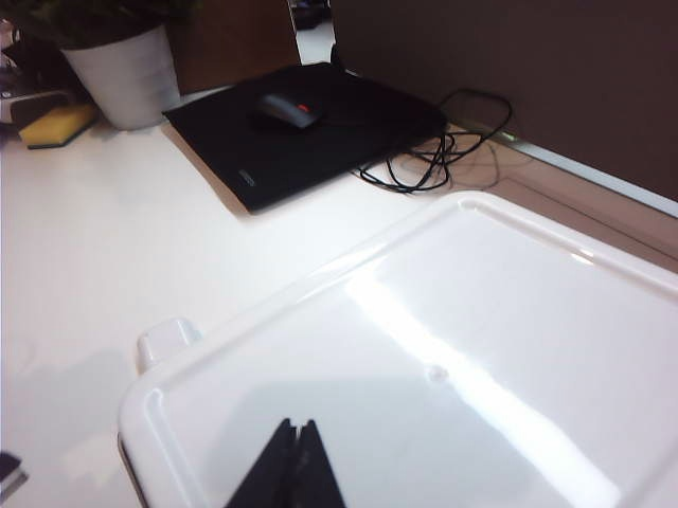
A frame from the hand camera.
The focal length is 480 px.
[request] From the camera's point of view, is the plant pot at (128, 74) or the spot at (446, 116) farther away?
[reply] The plant pot at (128, 74), it's more distant.
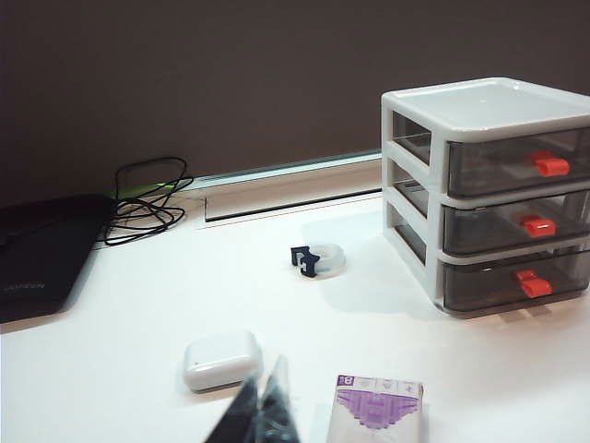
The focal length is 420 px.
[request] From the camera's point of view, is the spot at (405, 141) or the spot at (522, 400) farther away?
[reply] The spot at (405, 141), it's more distant.
